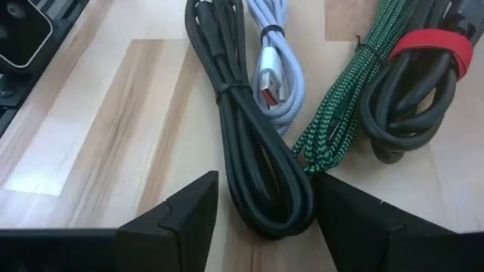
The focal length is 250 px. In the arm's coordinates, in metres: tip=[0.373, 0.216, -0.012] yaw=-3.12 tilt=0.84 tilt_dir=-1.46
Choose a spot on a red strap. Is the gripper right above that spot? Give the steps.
Red strap: at (427, 38)
Going straight down, the gripper lands at: (266, 180)
Error right in the image ≈ 0.077 m
Error up in the image ≈ 0.060 m
Image right, in the arm's axes = (cos(yaw), sin(yaw)) = (cos(-3.12), sin(-3.12)) = (-1.000, -0.022)
Image up, in the arm's axes = (-sin(yaw), cos(yaw)) = (0.022, -1.000)
Move = error right × image right + error up × image up = 0.077 × (-1.000, -0.022) + 0.060 × (0.022, -1.000) = (-0.076, -0.062) m
Target = tip + move = (0.373, 0.216) + (-0.076, -0.062) = (0.297, 0.154) m
Distance to move = √((-0.076)² + (-0.062)²) = 0.098 m
Lined up (within 0.02 m)? 0.098 ≥ 0.02, so no
